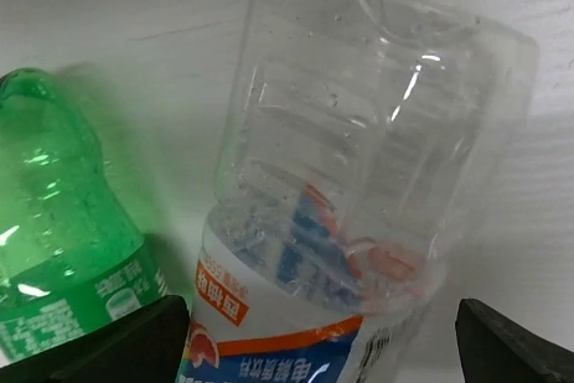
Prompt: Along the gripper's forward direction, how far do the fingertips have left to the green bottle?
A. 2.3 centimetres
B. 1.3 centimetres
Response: B

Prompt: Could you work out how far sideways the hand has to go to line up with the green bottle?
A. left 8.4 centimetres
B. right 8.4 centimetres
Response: A

